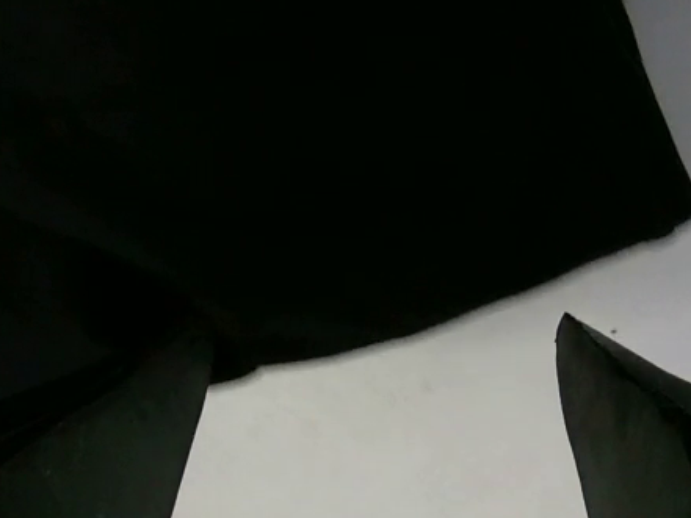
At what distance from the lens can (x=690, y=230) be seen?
0.162m

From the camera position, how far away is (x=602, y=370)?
0.363 feet

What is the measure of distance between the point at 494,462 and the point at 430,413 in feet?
0.116

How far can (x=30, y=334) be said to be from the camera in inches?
7.32

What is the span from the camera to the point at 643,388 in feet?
0.308

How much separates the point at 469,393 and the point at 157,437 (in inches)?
4.28

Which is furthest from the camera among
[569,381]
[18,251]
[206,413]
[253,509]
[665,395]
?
[253,509]

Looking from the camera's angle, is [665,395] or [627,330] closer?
[665,395]

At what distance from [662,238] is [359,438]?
0.117 metres

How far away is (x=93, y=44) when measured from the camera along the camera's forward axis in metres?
0.143

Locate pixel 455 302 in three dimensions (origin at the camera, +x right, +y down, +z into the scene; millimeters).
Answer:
(32, 13, 178)

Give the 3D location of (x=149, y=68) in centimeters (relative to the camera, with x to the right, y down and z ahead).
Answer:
(-4.5, -4.4, 14.6)

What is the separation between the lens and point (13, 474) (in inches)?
3.12

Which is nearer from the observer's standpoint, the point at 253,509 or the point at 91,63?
the point at 91,63

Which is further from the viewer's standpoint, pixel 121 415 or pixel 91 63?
pixel 91 63

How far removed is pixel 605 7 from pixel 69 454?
135mm

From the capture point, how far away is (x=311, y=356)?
19.0 centimetres

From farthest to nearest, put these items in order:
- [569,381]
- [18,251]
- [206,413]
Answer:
[206,413] > [18,251] > [569,381]

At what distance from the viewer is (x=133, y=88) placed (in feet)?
0.487

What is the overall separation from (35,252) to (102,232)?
0.021 m

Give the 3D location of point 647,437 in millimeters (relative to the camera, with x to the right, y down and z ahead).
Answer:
(46, 27, 89)

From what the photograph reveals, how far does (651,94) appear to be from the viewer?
142 millimetres

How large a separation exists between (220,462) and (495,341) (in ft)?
0.350
